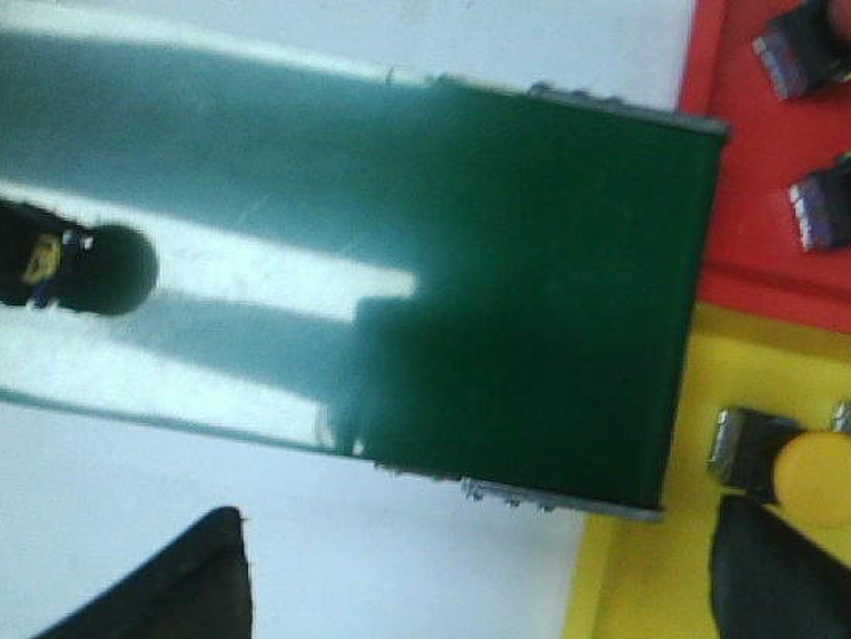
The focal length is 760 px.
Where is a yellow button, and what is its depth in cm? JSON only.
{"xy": [824, 469], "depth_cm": 28.7}
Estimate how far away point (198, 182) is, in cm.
27.2
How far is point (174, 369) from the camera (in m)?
0.274
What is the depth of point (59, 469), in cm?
34.1
